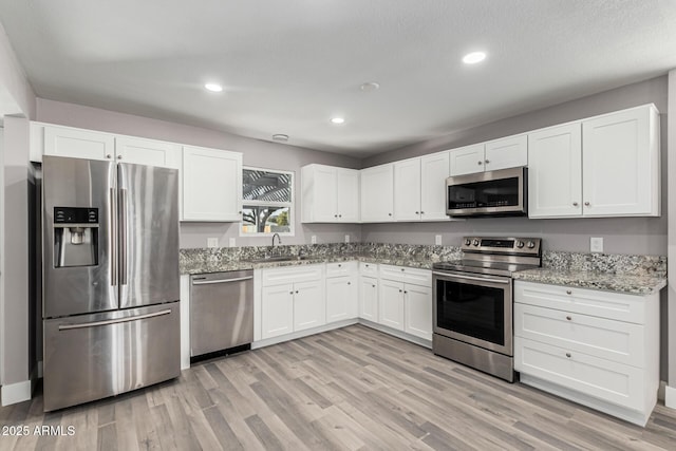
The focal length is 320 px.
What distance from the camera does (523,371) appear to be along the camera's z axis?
2689 mm

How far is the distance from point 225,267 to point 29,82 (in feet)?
7.28

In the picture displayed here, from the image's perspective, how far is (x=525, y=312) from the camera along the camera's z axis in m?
2.70

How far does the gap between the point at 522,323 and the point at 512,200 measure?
3.69ft

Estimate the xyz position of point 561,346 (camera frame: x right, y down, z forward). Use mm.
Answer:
(1724, 937, 2480)

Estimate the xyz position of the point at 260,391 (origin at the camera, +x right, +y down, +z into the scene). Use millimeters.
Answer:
(-640, 1366, 2648)

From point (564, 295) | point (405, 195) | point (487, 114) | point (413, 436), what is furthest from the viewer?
point (405, 195)

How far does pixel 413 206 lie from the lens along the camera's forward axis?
411 centimetres

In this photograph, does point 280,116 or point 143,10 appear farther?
point 280,116

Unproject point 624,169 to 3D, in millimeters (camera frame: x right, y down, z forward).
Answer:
(2207, -431, 2475)

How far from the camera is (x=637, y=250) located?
2.62 meters

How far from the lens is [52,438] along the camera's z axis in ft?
6.78

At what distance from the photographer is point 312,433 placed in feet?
6.91

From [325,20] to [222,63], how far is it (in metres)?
0.91

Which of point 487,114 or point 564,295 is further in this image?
point 487,114

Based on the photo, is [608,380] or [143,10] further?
[608,380]

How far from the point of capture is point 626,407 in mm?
2170

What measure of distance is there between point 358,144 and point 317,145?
589 mm

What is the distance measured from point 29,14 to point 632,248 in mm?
4443

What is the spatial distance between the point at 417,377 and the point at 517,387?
808mm

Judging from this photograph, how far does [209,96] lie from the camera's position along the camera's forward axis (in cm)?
292

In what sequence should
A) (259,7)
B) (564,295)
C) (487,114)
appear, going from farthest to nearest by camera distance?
(487,114)
(564,295)
(259,7)

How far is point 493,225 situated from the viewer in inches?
140
